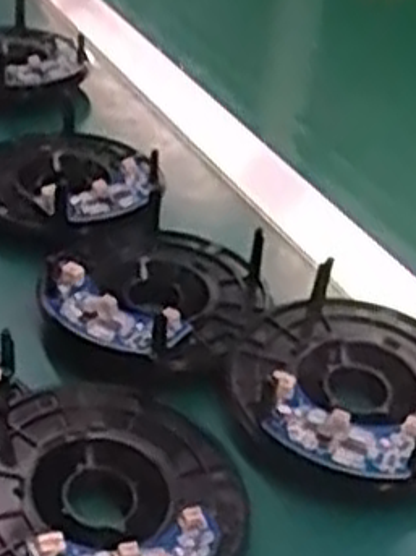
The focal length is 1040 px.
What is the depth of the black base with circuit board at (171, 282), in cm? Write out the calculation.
Edge pixels: (41, 312), (268, 293)
Real span ≈ 10.0 cm
Apparent span = √((268 - 41)² + (312 - 293)²) = 228 px
Depth = focal length × real span / apparent span = 1040 × 10.0 / 228 = 45.6 cm
